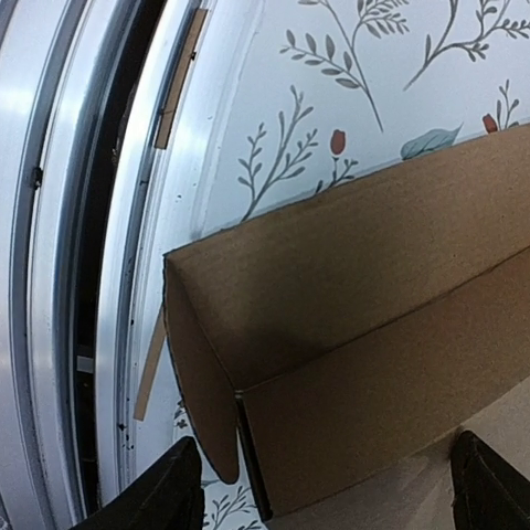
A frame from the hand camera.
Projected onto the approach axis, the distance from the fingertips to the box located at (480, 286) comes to 0.06 metres.
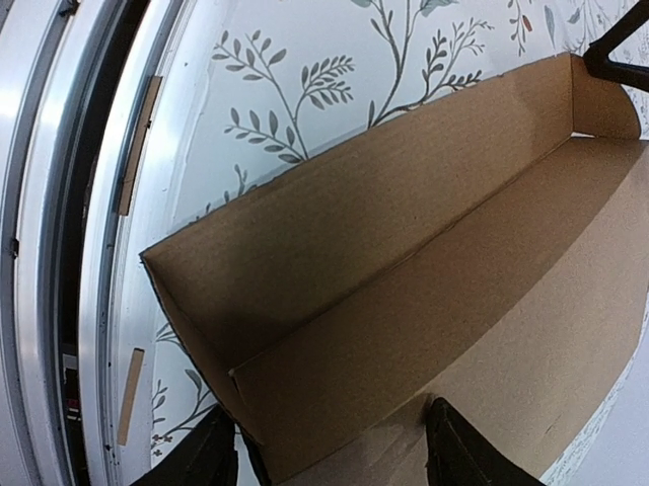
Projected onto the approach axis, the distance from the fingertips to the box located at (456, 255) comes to 0.05 metres.
